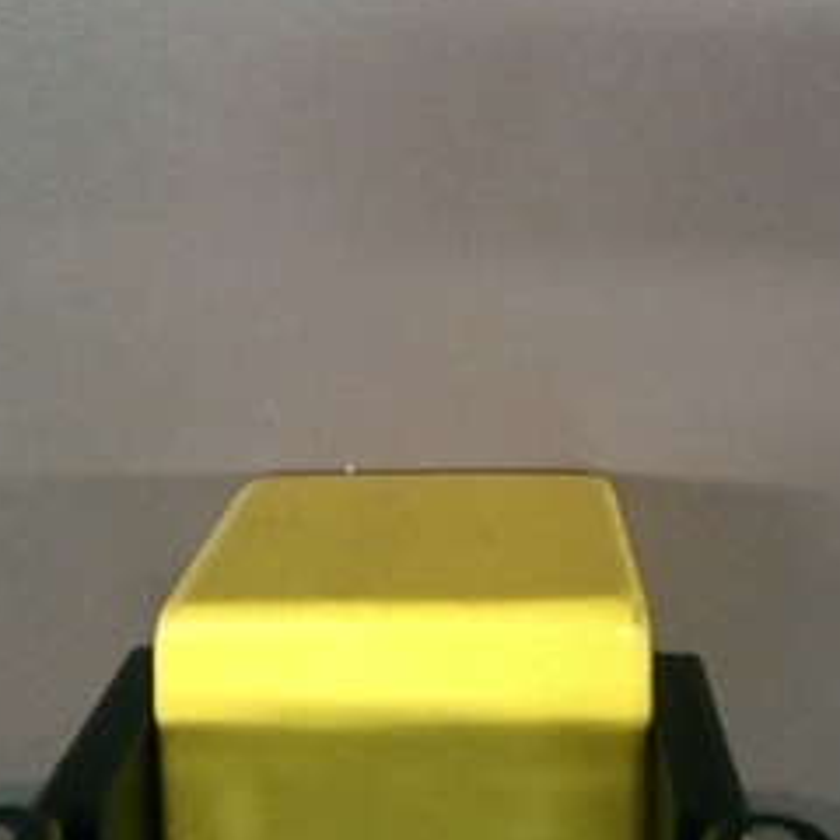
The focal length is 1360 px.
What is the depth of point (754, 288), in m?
0.17
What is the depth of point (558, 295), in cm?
17.6
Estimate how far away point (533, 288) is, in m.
0.18
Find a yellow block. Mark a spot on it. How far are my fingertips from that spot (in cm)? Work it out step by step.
Where the fingertips would meet: pixel (423, 729), depth ≈ 16.4 cm
Yellow block: pixel (400, 659), depth ≈ 13.7 cm
Ahead = object depth − fingertip depth = 13.7 − 16.4 = -2.7 cm
Right of the fingertips ≈ -0.1 cm
Down from the fingertips ≈ -1.7 cm
Straight-line distance = √(ahead² + right² + down²) = √((-2.7)² + (-0.1)² + (-1.7)²) = 3.2 cm
